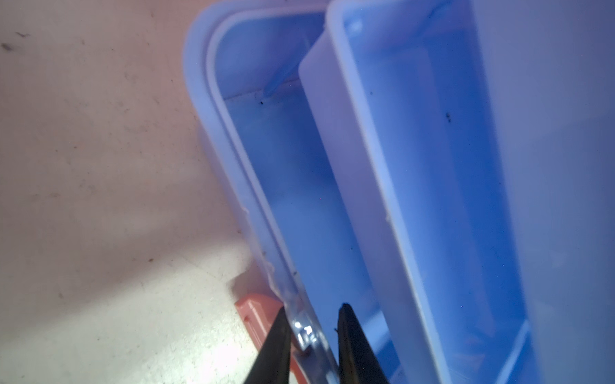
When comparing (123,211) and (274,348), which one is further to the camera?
(123,211)

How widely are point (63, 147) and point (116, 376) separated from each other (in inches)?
4.05

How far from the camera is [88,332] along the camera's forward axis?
0.353ft

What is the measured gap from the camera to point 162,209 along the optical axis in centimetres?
12.1

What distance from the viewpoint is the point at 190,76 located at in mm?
68

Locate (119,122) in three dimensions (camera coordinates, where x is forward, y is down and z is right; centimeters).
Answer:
(11.3, -3.2, -9.1)

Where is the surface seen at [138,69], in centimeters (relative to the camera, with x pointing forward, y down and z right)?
(11.7, -5.8, -8.5)

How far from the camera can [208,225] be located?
0.434 ft

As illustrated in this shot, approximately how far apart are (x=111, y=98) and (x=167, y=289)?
0.304ft

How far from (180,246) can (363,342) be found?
102 millimetres

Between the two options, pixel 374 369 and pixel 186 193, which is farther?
pixel 186 193

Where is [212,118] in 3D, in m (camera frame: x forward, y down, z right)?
(0.069, -0.021, -0.029)

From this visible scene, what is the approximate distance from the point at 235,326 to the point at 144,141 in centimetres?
11.0

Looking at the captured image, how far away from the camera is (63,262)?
10.3 centimetres

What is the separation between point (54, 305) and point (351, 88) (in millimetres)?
147

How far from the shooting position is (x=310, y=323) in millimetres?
82

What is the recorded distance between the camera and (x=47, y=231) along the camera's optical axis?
0.101m

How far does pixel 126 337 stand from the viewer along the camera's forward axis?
11.4 centimetres

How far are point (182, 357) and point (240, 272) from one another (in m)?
0.049

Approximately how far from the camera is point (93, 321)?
0.355 feet

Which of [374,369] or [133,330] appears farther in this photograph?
[133,330]
